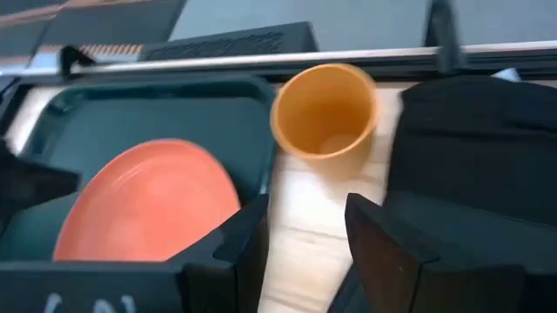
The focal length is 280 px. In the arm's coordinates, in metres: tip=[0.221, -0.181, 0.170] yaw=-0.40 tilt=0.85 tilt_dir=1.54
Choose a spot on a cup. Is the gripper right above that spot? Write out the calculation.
Cup: pixel (324, 110)
Going straight down, the gripper lands at: (366, 251)
Offset right in the picture: about -0.021 m
Offset up in the picture: about 0.128 m
Picture right, in the arm's axes = (cos(yaw), sin(yaw)) = (cos(-0.40), sin(-0.40)) = (0.921, -0.389)
Picture up, in the arm's axes = (-sin(yaw), cos(yaw)) = (0.389, 0.921)
Move = offset right * picture right + offset up * picture up = -0.021 * (0.921, -0.389) + 0.128 * (0.389, 0.921) = (0.030, 0.126) m
Goal = tip + move = (0.221, -0.181) + (0.030, 0.126) = (0.251, -0.055) m
Length of the move = sqrt(0.030^2 + 0.126^2) = 0.130 m
Lined up (within 0.02 m)? 0.130 >= 0.02, so no
